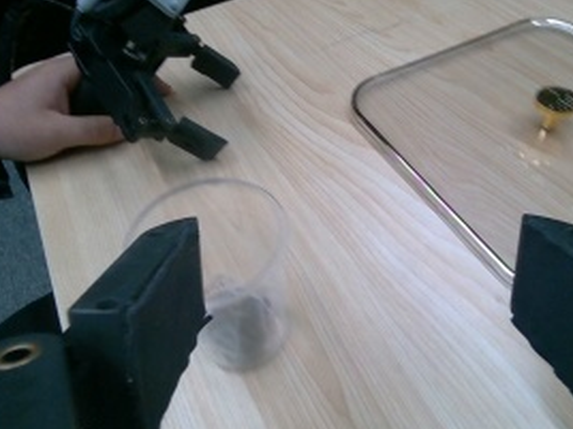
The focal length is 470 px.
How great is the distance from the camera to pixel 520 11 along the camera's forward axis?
1.533 ft

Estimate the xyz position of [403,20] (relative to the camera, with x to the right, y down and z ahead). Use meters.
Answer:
(0.123, -0.205, 0.479)

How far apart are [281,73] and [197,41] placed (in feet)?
0.268

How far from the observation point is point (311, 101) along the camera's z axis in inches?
16.07

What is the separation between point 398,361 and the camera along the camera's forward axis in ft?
0.823

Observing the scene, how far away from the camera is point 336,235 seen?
12.23 inches

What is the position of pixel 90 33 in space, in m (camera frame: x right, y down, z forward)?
(-0.131, -0.123, 0.321)

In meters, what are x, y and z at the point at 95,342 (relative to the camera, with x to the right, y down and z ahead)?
(-0.027, 0.018, 0.067)

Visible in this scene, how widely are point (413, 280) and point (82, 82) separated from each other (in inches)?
11.58

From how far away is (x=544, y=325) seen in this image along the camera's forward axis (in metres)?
0.085

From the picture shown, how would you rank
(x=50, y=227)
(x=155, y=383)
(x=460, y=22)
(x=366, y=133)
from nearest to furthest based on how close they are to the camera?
(x=155, y=383) → (x=50, y=227) → (x=366, y=133) → (x=460, y=22)

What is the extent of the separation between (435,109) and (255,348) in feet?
0.820

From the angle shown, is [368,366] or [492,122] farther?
[492,122]

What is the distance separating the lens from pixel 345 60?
0.442m

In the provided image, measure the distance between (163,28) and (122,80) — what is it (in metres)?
0.046

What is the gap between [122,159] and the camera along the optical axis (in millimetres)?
385

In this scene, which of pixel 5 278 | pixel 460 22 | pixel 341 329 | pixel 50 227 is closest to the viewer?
pixel 341 329

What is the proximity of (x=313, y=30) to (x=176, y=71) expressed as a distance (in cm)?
14.7

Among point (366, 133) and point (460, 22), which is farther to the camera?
point (460, 22)

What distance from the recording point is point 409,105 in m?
0.387

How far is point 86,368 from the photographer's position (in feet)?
0.221

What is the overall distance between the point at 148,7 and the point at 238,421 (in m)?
0.265

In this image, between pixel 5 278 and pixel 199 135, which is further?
pixel 5 278
